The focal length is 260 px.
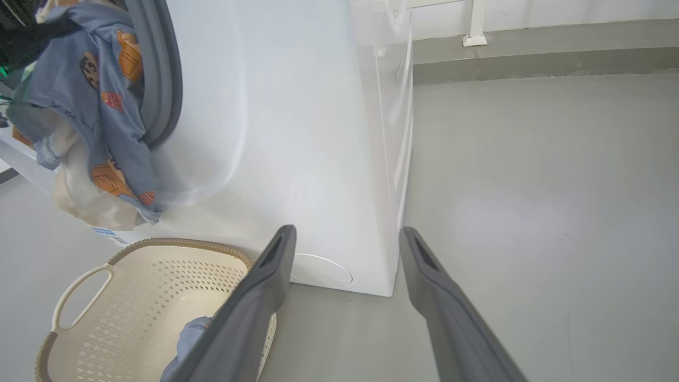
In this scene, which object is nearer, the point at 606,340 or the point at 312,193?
the point at 312,193

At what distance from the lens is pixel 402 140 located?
40.7 centimetres

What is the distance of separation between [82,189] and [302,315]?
330 mm

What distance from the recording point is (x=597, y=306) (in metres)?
0.336

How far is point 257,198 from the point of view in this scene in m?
0.281

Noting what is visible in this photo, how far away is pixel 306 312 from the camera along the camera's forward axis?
0.420m

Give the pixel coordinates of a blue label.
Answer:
(109, 233)

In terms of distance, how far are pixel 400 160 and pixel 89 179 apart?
377 mm

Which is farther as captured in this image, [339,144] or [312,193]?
[312,193]

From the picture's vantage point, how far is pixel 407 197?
0.546 m

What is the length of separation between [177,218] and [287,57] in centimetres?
31.3

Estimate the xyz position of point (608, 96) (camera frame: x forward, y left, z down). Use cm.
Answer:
(64.2, -68.6, -24.1)

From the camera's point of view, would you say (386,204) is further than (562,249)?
No

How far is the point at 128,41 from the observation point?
8.78 inches

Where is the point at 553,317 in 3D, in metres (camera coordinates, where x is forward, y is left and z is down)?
(0.341, -0.284, 0.169)

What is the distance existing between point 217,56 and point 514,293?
458mm

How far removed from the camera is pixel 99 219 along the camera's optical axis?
0.287 m

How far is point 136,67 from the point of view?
23.8 cm
